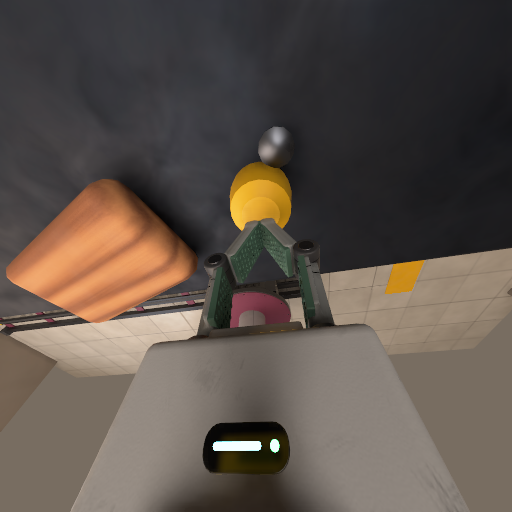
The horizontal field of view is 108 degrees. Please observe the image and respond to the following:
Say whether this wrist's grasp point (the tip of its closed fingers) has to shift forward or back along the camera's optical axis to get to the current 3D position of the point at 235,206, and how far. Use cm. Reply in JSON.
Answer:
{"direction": "forward", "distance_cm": 2.1}

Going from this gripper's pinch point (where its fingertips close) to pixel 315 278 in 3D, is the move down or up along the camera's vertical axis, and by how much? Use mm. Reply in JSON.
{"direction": "down", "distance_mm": 28}

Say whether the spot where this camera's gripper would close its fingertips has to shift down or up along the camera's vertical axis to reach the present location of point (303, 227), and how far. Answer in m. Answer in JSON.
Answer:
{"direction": "up", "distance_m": 0.022}

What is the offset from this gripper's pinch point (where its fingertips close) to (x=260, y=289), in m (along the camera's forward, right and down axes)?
(0.878, 0.020, 0.201)

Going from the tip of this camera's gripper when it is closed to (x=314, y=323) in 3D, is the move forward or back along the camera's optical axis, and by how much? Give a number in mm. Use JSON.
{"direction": "back", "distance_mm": 75}

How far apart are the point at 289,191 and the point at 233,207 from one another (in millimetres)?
59

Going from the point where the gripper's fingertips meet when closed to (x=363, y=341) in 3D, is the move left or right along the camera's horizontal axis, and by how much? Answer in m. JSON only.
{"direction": "right", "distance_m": 0.025}

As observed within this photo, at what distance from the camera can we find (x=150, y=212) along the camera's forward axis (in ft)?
0.728

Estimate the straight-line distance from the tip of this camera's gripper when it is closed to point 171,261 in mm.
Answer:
134

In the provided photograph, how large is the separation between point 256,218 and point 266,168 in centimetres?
5.2

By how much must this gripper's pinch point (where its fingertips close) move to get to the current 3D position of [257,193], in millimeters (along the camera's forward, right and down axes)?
(9, -4, -39)

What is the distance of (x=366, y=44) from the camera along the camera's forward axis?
15.0cm

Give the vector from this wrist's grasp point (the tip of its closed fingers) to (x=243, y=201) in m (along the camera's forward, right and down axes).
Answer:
(0.014, -0.016, -0.034)

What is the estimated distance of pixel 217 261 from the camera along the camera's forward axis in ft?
0.390

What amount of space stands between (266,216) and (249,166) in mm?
60

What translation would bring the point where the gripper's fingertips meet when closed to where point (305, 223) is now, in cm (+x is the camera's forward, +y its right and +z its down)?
(9.0, 6.0, -2.7)

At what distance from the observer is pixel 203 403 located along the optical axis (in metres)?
0.049

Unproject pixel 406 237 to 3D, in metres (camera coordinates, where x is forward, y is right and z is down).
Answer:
(0.258, 0.207, -0.025)

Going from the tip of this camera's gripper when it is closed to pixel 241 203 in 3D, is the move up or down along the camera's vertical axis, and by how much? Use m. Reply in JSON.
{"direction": "up", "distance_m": 0.032}

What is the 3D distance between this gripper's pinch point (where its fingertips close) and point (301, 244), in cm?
4.9
